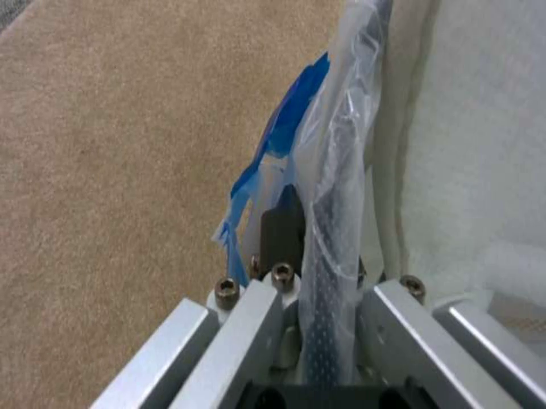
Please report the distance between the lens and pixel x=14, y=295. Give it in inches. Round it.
12

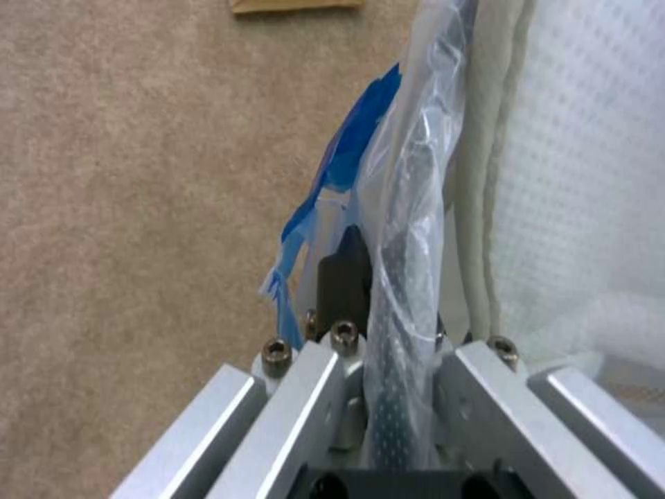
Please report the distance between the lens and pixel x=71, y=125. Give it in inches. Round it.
15

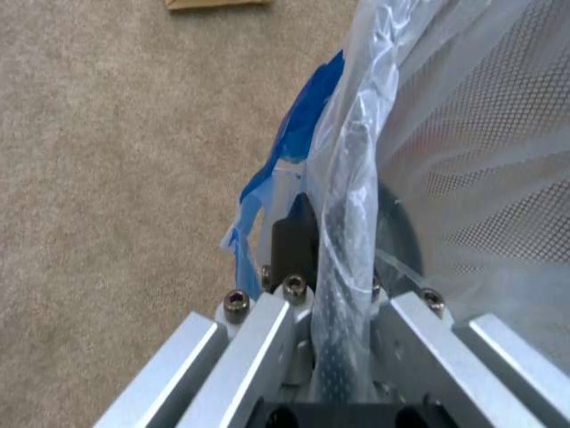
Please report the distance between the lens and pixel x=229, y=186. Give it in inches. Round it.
18

